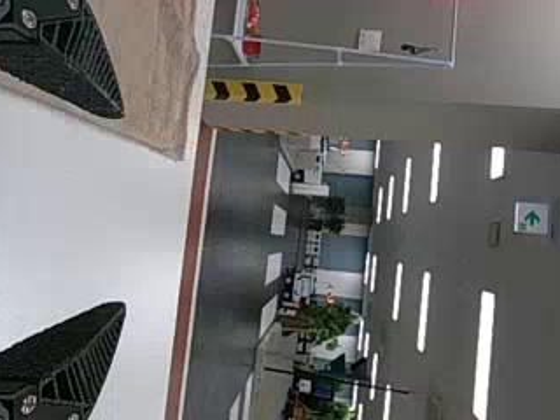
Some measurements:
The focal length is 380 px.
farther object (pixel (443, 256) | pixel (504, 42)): Pixel (443, 256)
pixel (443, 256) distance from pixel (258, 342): 330 cm
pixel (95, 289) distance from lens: 41 cm
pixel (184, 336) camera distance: 300 cm
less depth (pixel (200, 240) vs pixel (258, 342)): Pixel (200, 240)
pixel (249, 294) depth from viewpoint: 545 cm
